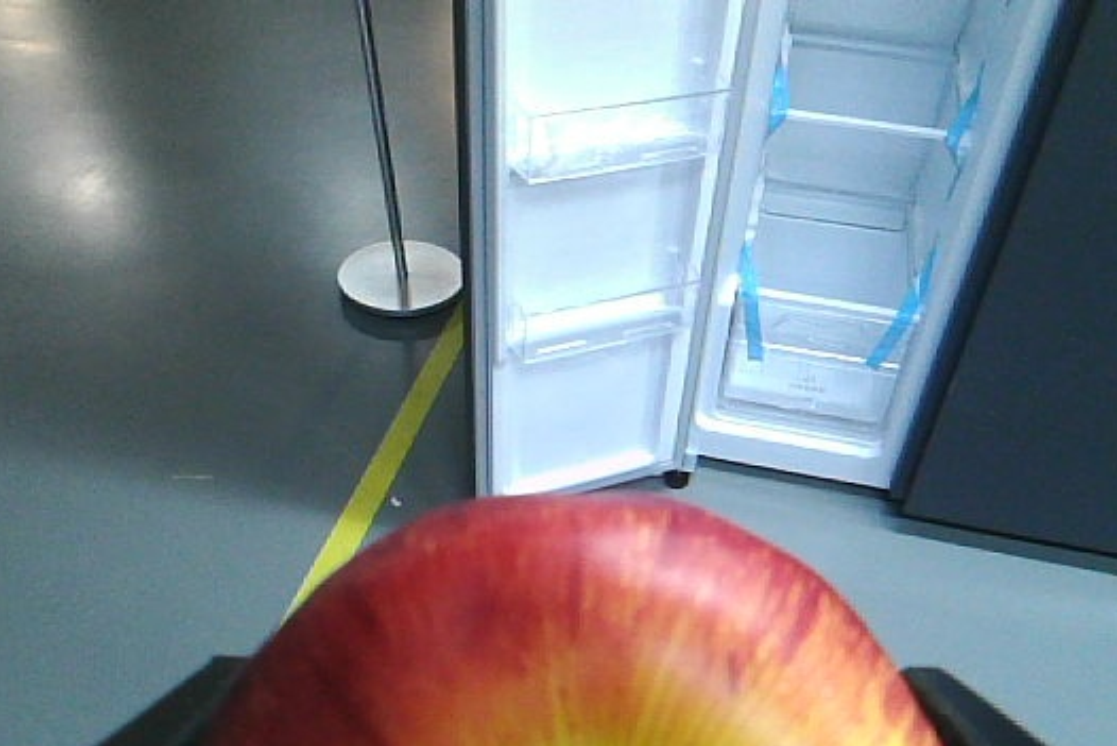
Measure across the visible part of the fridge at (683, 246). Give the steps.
Actual span ≈ 73.4 cm
Edges: (466, 246), (980, 246)
Span in the image = 980 - 466 = 514 px
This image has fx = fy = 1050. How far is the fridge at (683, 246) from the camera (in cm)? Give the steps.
Depth = focal length * actual span / span in the image = 1050 * 73.4 / 514 = 149.9 cm
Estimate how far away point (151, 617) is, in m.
1.591
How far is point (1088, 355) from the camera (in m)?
1.497
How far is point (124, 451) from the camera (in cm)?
186.2
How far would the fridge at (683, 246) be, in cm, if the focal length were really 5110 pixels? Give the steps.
Depth = focal length * actual span / span in the image = 5110 * 73.4 / 514 = 729.7 cm
